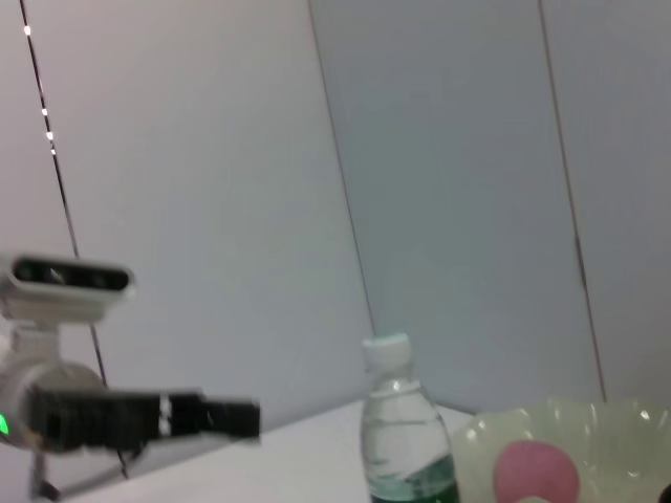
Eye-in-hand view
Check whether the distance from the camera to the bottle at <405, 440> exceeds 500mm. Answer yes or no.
No.

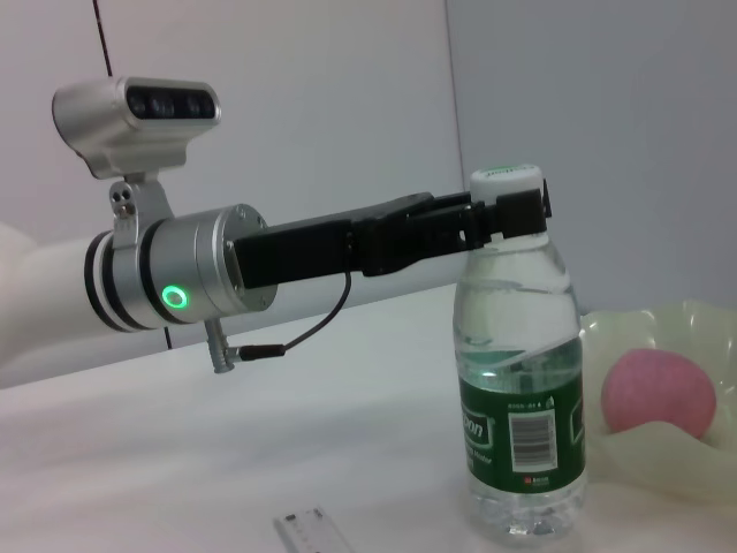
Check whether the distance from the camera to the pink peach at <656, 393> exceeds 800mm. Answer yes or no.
No.

